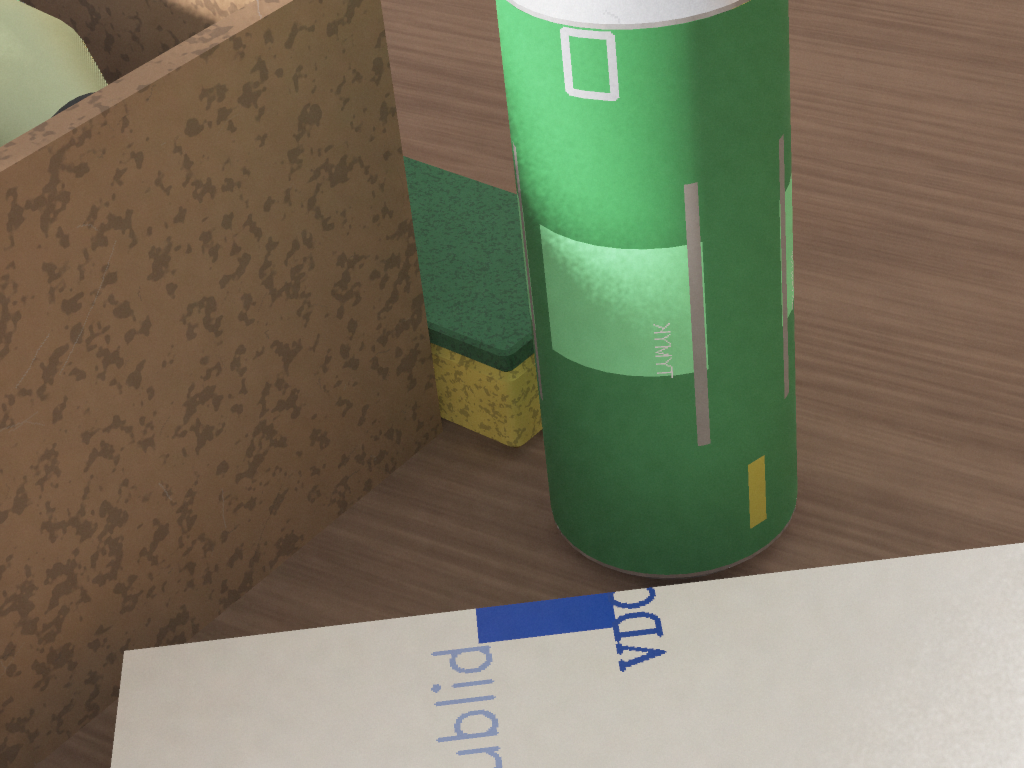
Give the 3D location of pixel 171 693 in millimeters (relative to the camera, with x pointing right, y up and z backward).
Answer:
(-63, -58, -387)

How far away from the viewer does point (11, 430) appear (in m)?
0.374

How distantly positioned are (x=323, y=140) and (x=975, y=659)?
16.2 cm

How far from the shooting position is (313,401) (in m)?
0.441

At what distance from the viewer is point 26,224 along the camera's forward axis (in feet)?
1.188

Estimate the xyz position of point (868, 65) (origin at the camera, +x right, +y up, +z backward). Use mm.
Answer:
(104, 93, -606)

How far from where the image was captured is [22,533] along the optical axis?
385 mm

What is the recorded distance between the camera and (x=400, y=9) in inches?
26.21

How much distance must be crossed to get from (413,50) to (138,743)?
0.316m

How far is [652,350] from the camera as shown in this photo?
0.394 meters

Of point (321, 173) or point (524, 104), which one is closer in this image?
point (524, 104)

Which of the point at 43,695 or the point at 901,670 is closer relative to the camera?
the point at 901,670

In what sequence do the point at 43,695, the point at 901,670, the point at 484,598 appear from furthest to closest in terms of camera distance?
the point at 484,598 → the point at 43,695 → the point at 901,670

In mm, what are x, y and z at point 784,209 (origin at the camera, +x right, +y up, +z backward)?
(52, 33, -394)

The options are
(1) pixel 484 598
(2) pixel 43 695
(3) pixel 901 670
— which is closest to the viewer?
(3) pixel 901 670

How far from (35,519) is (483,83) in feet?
0.893

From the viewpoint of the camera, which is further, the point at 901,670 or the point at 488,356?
the point at 488,356

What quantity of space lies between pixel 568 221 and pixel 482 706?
0.090 meters

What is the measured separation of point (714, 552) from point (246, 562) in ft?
0.324

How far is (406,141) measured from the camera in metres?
0.595

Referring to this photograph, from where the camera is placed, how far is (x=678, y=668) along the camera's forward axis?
37.9 cm

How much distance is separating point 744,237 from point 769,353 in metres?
0.030

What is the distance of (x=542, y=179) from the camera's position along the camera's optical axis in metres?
0.383
